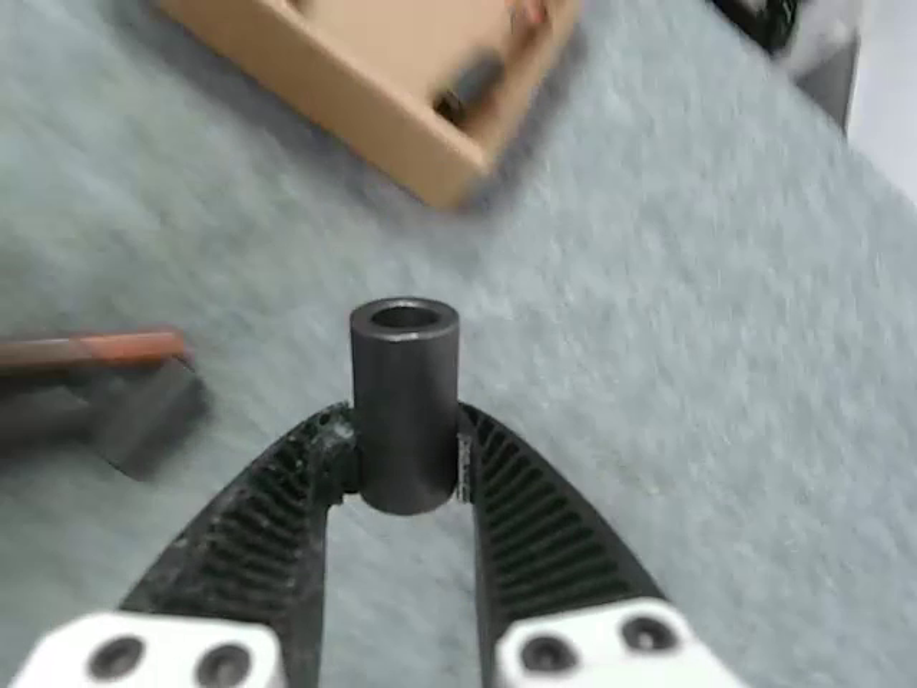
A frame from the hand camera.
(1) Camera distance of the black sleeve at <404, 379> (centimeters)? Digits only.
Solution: 10.9
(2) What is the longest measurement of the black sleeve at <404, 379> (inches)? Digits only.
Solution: 1.6
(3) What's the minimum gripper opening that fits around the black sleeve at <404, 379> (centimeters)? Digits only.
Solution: 1.9
